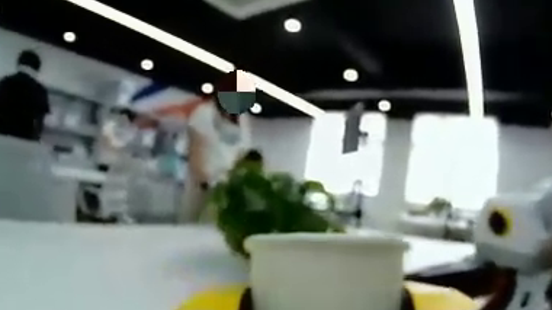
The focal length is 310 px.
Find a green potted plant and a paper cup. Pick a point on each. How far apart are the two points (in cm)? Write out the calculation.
Green potted plant: pixel (254, 203), depth ≈ 69.8 cm
Paper cup: pixel (326, 290), depth ≈ 9.3 cm
Offset across the image ≈ 16.0 cm
Depth offset = 69.8 − 9.3 = 60.5 cm
Distance = √(offset across the image² + depth offset²) = √(16.0² + 60.5²) = 62.6 cm
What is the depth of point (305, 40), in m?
3.846
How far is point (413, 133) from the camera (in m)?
5.564
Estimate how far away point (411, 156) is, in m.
5.502
